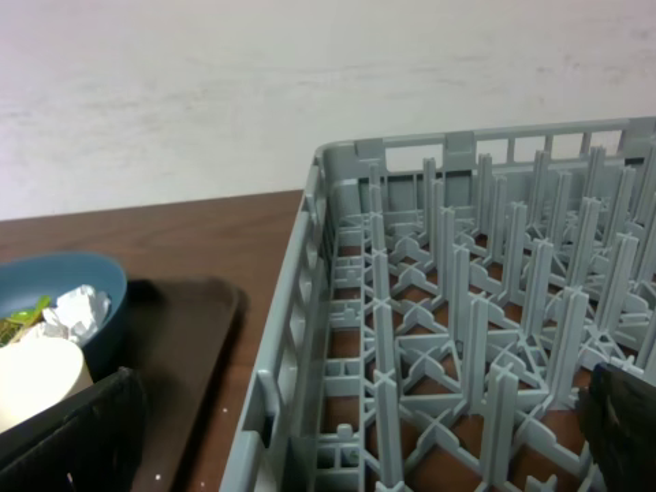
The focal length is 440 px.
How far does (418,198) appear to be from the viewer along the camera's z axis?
0.479m

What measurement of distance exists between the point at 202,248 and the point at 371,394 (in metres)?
0.286

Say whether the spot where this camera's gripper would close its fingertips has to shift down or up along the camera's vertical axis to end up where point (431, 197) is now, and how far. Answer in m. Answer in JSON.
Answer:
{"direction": "up", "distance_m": 0.083}

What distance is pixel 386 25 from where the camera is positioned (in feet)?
1.661

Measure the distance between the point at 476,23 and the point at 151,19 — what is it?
14.63 inches

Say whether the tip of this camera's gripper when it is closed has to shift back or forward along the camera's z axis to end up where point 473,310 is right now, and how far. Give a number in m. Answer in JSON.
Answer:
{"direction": "forward", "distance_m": 0.139}

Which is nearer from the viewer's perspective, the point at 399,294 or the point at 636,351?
the point at 636,351

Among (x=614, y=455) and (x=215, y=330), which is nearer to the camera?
(x=614, y=455)

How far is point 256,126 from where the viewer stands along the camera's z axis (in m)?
0.565

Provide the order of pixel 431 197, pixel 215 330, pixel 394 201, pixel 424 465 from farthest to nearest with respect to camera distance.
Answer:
pixel 394 201 → pixel 431 197 → pixel 215 330 → pixel 424 465

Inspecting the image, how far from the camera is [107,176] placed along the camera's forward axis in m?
0.602

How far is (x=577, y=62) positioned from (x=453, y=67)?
15.6 centimetres

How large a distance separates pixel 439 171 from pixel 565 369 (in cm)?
26.2

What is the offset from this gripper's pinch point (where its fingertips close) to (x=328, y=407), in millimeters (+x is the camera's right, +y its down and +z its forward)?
(-5, 73, 199)

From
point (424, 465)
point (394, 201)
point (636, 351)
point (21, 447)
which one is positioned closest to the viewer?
point (21, 447)

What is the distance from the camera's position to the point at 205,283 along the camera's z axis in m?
0.423

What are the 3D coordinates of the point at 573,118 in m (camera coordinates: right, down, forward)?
(0.322, -0.168, 0.558)

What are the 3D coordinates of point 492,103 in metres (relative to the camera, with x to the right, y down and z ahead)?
(0.210, -0.182, 0.549)

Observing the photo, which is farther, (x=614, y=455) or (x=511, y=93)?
(x=511, y=93)

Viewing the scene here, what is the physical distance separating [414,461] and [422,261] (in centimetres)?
20.6

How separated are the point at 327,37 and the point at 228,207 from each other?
0.795ft

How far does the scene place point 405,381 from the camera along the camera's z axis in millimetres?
286

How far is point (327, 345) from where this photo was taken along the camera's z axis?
32.8cm

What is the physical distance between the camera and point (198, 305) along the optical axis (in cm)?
40.9

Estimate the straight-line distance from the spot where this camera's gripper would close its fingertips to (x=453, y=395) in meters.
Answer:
0.201

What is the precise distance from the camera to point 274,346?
213 mm

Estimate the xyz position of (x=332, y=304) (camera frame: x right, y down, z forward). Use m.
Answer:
(0.004, 0.048, 0.366)
